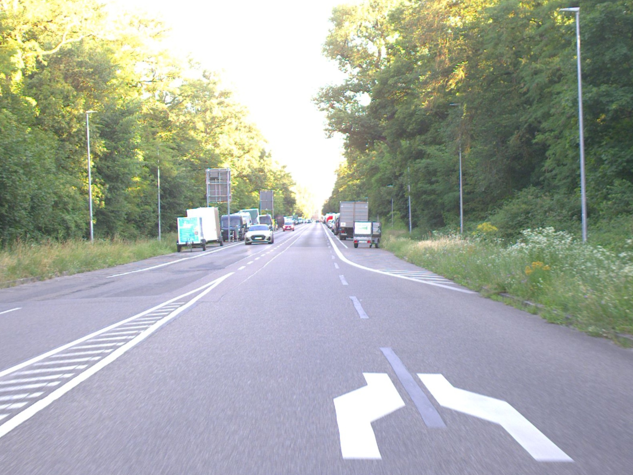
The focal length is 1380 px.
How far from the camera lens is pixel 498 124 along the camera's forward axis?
7633cm

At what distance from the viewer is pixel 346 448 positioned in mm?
9634

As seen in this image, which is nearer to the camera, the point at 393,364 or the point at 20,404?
the point at 20,404

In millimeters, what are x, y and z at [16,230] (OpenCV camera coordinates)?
(-13518, -319, 61978)

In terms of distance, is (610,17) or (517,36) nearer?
(610,17)

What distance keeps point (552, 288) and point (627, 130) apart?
2825 centimetres

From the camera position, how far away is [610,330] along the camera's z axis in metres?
18.7

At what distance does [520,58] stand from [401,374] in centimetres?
5622

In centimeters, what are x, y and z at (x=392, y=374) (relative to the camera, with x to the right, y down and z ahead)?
(80, 144, 1450)

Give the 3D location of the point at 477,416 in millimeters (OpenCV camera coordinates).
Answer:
(1341, 1476, 11441)

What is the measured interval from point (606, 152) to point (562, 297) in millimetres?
25769

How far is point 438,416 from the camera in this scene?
1143 centimetres

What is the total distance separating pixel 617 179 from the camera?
53.4 m

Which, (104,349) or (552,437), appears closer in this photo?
(552,437)

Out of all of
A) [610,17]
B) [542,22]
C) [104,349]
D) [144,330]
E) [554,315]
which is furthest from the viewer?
[542,22]

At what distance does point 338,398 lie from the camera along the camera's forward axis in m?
12.3

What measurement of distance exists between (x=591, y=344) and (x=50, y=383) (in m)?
8.11

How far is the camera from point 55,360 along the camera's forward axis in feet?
52.6

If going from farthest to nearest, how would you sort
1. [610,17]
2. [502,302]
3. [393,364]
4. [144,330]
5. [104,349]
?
1. [610,17]
2. [502,302]
3. [144,330]
4. [104,349]
5. [393,364]

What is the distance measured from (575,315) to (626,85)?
3108 cm

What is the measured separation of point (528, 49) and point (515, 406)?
6132 cm

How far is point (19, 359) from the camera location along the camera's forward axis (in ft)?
54.1

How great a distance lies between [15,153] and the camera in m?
54.5
